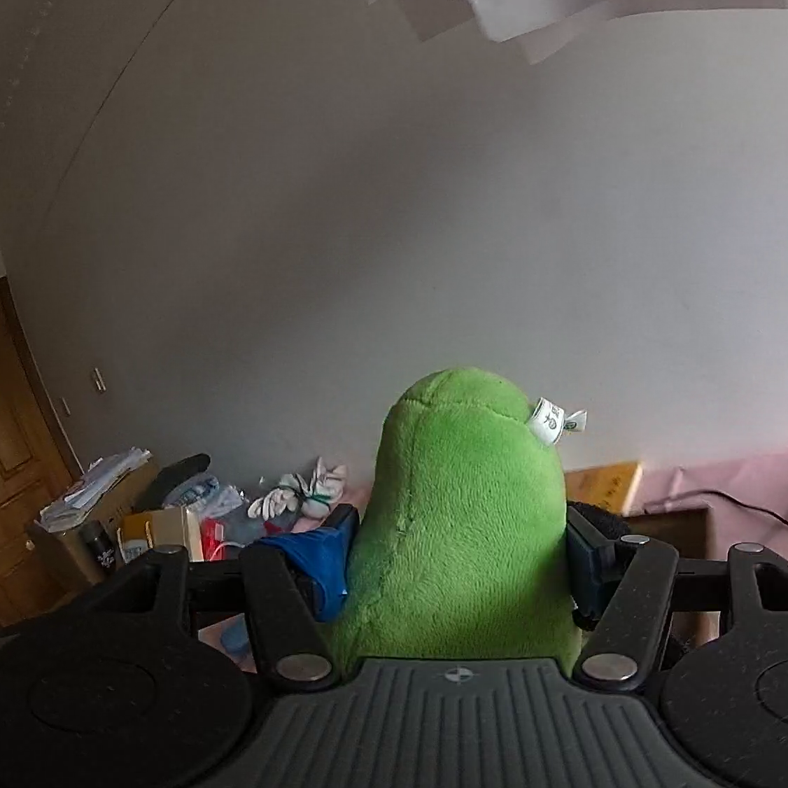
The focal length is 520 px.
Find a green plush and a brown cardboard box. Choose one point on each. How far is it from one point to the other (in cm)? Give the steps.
Green plush: at (458, 552), depth: about 10.2 cm
Brown cardboard box: at (66, 556), depth: about 93.6 cm
Gap across the image: about 101.7 cm
Depth gap = 93.6 - 10.2 = 83.4 cm
Total distance = sqrt(gap across the image^2 + depth gap^2) = sqrt(101.7^2 + 83.4^2) = 131.5 cm
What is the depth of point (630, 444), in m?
0.686
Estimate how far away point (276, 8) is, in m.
0.657
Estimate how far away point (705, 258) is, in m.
0.550
